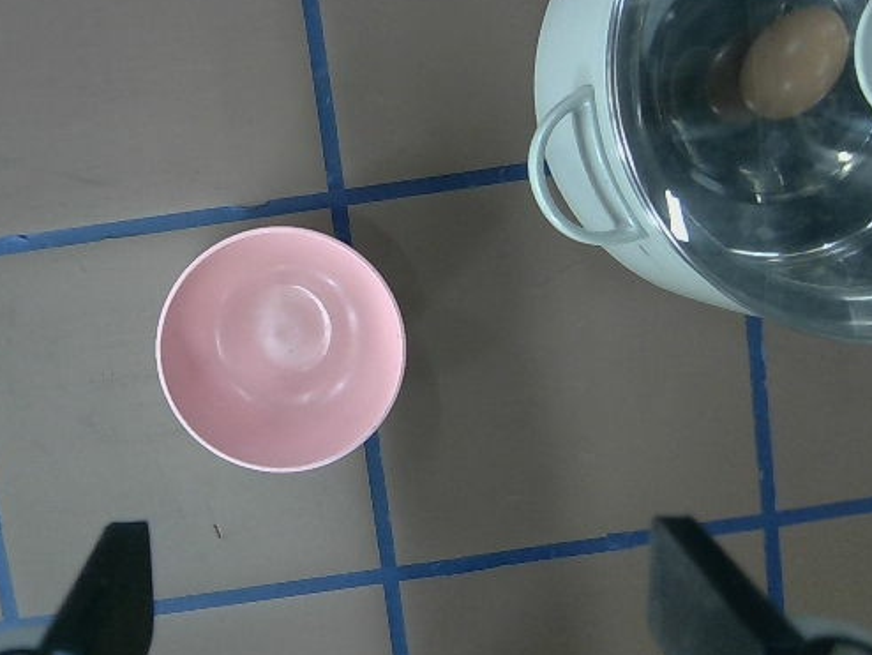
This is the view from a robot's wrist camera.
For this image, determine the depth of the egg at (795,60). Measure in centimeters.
40.5 centimeters

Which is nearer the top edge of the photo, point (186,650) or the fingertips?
the fingertips

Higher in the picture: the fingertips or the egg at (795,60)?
the egg at (795,60)

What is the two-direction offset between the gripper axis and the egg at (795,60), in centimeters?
21.8 centimeters right / 12.2 centimeters up

